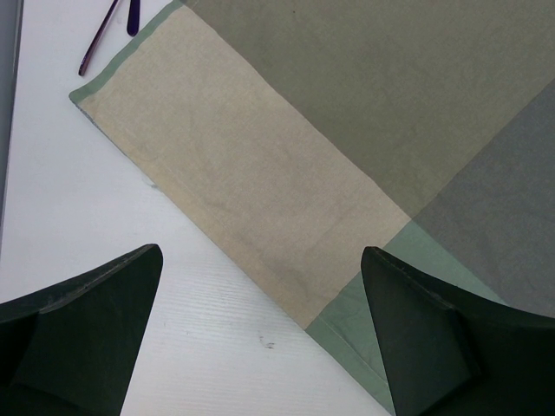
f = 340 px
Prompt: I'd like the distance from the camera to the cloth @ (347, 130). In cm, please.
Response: 33.7

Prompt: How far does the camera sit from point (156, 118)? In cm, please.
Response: 33.9

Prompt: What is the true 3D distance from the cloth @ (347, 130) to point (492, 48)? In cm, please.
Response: 16.5

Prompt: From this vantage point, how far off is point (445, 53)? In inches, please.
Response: 13.1

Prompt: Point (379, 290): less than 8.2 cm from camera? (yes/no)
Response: no

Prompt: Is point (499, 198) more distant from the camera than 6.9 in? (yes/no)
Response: yes

